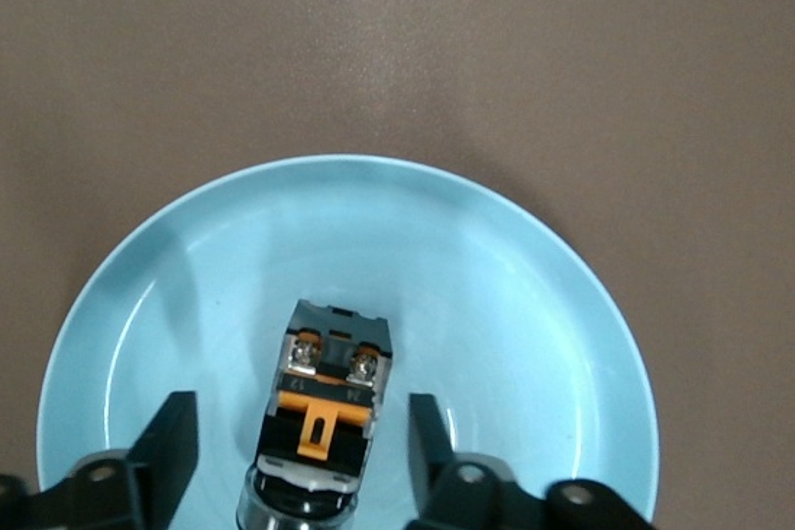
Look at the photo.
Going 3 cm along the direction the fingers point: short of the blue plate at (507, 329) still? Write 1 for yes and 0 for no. 0
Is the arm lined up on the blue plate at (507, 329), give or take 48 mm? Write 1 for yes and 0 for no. 0
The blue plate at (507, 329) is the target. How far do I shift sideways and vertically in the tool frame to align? right 6.4 cm / up 2.9 cm
